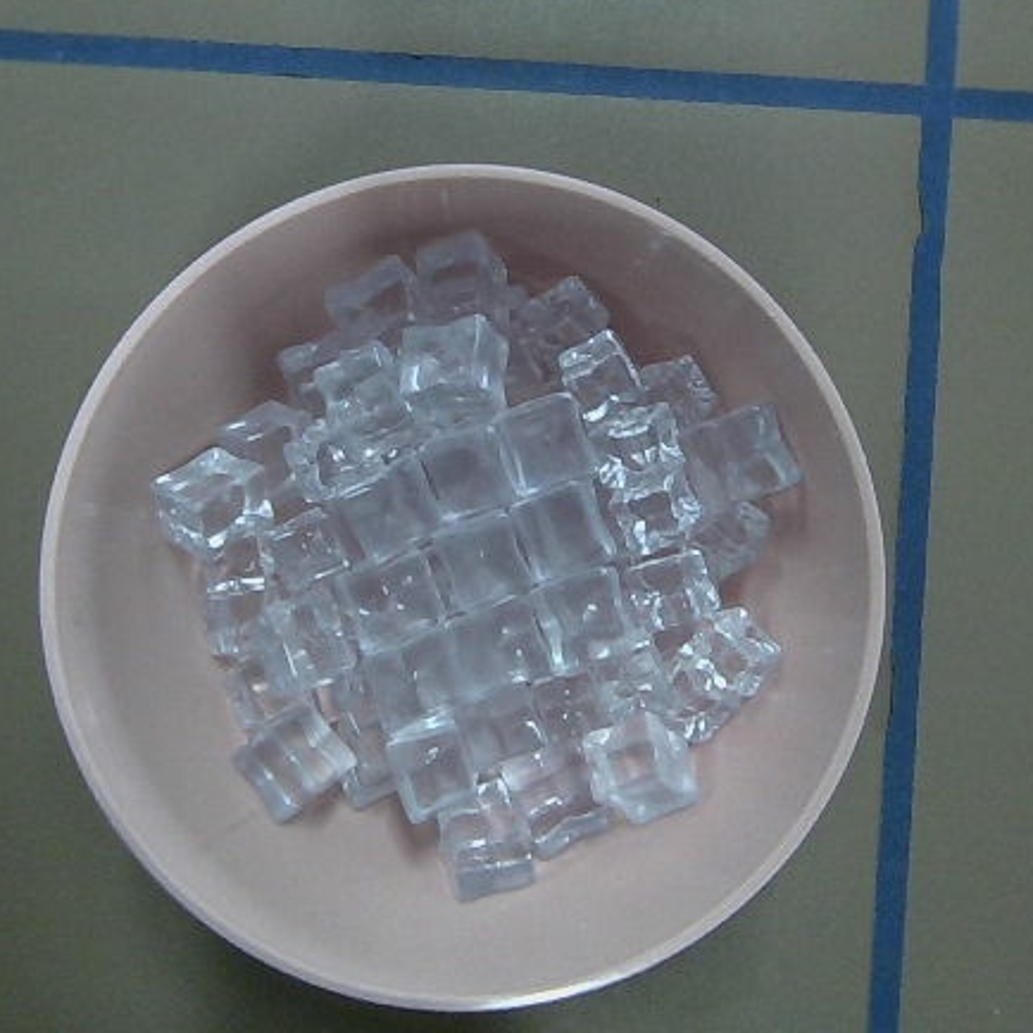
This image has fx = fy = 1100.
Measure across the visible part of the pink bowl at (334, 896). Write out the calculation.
Physical span ≈ 20.2 cm
Edges: (41, 586), (884, 586)
Span in pixels = 884 - 41 = 843 px
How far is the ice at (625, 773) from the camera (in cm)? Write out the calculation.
Physical span ≈ 2.9 cm
Edges: (590, 788), (685, 750)
Span in pixels = √((685 - 590)² + (788 - 750)²) = 102 px
Distance = focal length · physical span / span in pixels = 1100 · 2.9 / 102 = 31.3 cm
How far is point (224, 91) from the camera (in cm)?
36.3
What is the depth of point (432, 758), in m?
0.30
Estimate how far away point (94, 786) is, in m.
0.26
